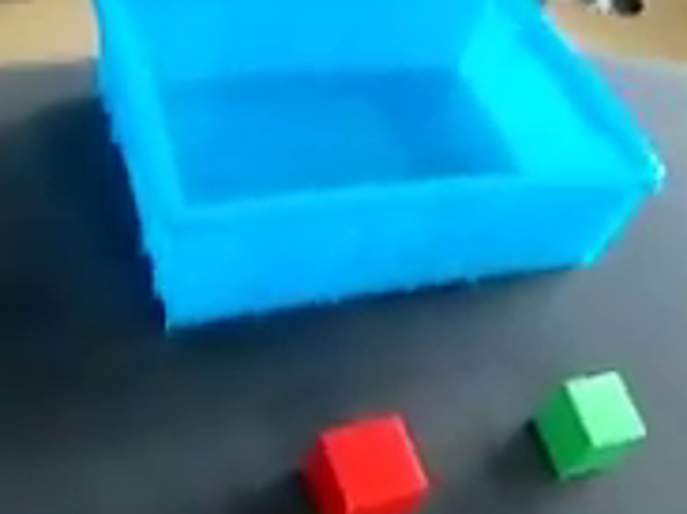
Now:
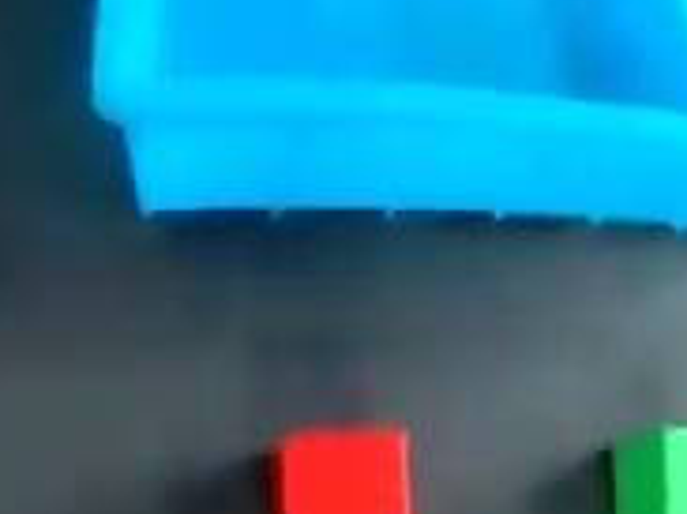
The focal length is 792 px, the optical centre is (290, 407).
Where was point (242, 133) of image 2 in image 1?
[243, 237]
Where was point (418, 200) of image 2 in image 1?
[353, 282]
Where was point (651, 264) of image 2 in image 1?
[523, 295]
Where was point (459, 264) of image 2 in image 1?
[391, 323]
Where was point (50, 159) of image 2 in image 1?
[77, 300]
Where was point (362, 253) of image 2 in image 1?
[322, 328]
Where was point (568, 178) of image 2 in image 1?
[452, 240]
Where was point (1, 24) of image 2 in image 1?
[8, 210]
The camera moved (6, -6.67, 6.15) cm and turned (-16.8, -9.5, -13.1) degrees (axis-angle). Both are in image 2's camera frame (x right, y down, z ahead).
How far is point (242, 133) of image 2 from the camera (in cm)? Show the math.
Match in image 1: (243, 237)
Lens distortion: too large to triangulate
Estimated depth ≈ 17.9 cm
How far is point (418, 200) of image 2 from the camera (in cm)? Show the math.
Match in image 1: (353, 282)
Lens distortion: too large to triangulate
Estimated depth ≈ 22.4 cm
